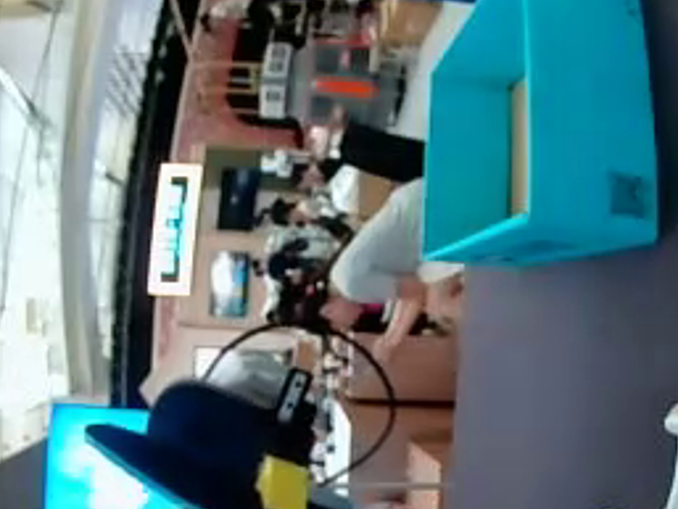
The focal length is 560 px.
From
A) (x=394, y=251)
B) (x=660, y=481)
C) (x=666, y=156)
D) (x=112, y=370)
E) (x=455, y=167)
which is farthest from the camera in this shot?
(x=112, y=370)

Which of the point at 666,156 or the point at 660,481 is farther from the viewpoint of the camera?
the point at 666,156

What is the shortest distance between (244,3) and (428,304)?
18.790 feet

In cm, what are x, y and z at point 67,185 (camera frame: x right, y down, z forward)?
(-331.6, -90.2, 619.4)

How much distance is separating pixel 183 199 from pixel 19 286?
2368mm

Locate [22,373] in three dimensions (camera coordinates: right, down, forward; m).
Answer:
(-3.852, 1.300, 5.821)

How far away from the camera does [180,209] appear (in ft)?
22.980

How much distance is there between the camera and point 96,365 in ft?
21.296

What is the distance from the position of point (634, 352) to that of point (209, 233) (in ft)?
22.119

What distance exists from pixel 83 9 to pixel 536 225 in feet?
22.815

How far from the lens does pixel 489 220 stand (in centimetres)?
81.4

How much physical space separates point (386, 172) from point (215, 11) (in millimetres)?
5377

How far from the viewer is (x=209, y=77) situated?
6999 millimetres

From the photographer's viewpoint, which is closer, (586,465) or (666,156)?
(666,156)

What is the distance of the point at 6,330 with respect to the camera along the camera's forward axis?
5668 mm

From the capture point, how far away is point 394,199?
86.88 inches

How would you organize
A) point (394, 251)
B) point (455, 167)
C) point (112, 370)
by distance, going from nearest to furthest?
1. point (455, 167)
2. point (394, 251)
3. point (112, 370)

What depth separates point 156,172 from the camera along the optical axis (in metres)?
7.070

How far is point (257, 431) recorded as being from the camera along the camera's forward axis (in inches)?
13.62

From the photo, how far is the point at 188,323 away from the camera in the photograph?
681.1 cm

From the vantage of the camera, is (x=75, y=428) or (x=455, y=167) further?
(x=75, y=428)

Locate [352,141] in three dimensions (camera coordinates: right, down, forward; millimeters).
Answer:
(49, -471, 2273)

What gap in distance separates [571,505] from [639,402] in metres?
0.181
